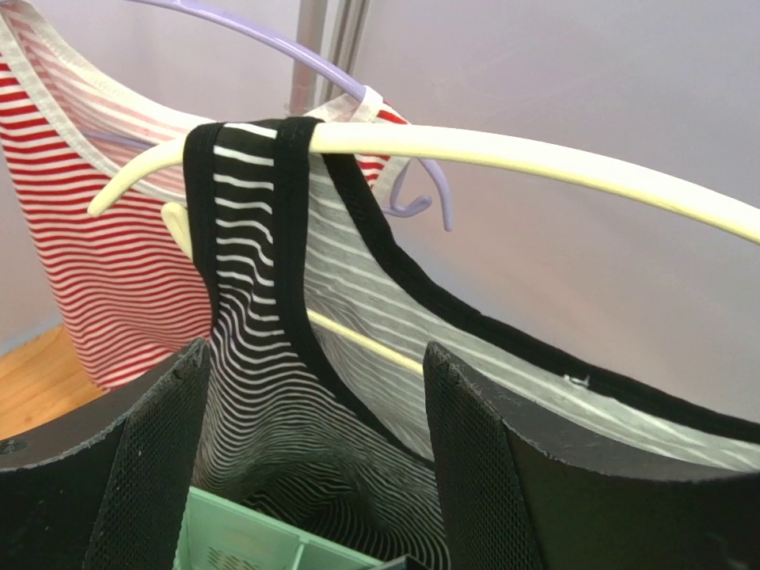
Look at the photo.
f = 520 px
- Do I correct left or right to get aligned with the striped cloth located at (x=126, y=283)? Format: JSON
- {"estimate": "left"}
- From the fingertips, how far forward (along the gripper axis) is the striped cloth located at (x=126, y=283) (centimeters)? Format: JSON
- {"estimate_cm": 22.1}
